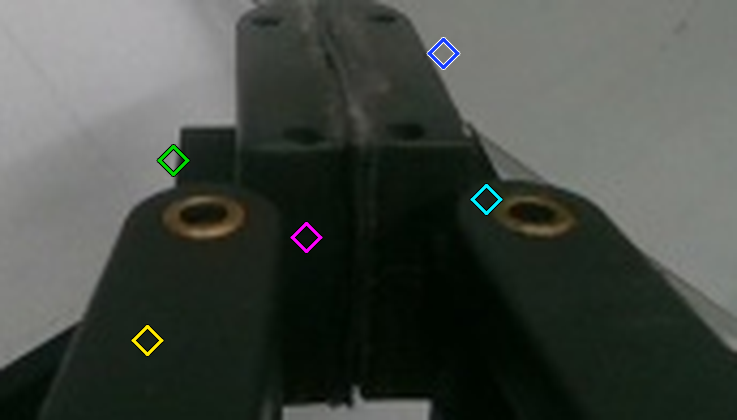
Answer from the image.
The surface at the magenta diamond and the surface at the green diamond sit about 5 centimeters from each other.
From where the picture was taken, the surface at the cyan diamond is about 8 centimeters away.
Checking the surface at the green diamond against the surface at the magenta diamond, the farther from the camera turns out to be the surface at the green diamond.
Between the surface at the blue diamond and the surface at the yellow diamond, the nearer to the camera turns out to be the surface at the yellow diamond.
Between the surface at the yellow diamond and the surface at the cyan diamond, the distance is 3 centimeters.
